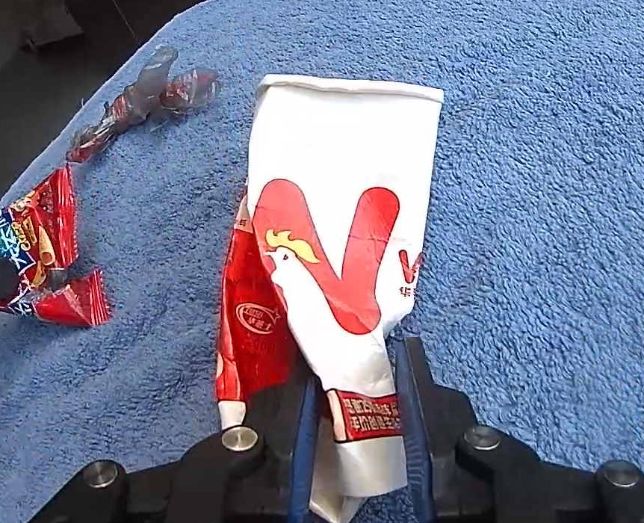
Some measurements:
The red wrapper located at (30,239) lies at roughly 18.3 centimeters from the camera.
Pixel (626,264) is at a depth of 12.5 centimeters.
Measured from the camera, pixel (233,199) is 20.5 centimeters away.
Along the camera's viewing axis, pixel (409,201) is 13.3 centimeters out.
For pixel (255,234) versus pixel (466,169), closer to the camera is pixel (255,234).
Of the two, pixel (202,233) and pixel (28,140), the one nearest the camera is pixel (202,233).
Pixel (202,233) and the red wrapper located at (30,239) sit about 8.5 centimeters from each other.
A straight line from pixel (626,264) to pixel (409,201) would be 7.5 centimeters long.
